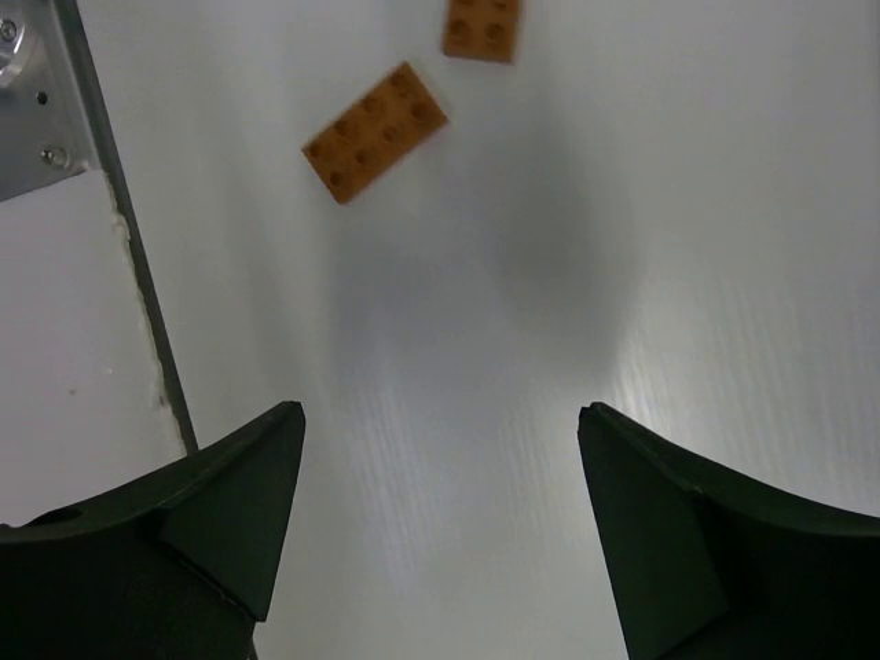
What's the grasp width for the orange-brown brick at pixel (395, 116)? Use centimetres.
3.2

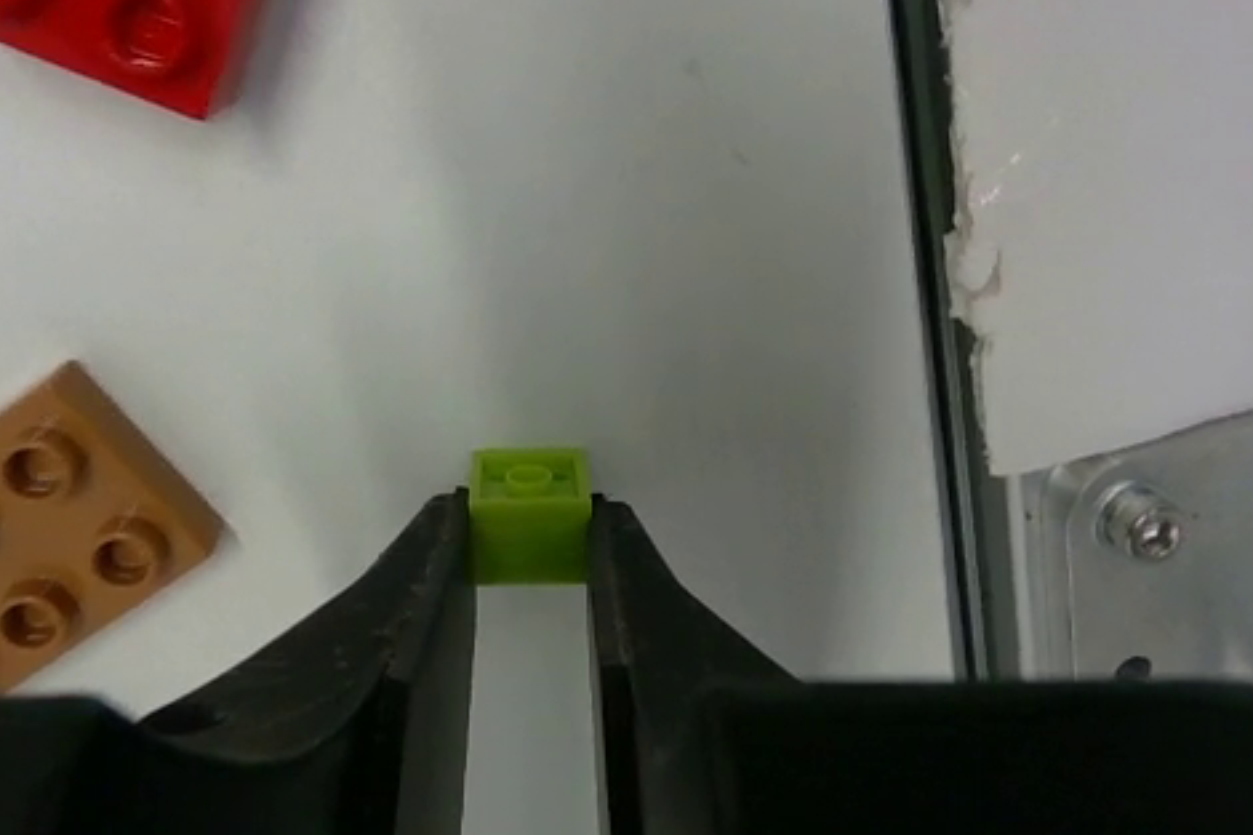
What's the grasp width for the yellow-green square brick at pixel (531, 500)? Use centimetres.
1.6

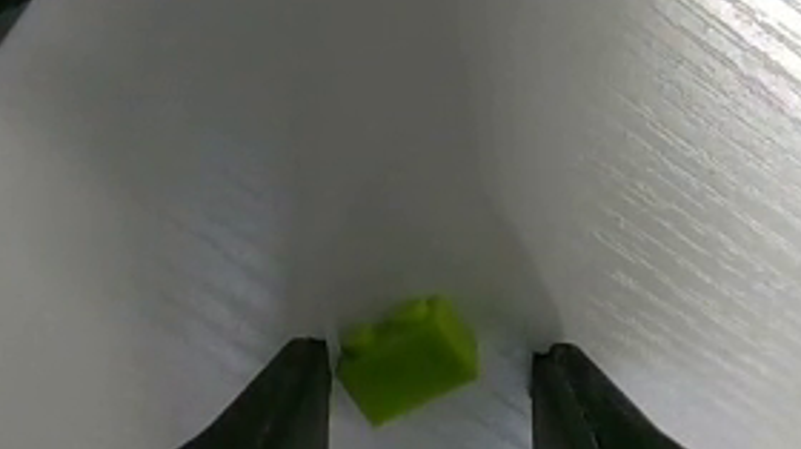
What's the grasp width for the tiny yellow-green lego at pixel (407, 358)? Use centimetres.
1.2

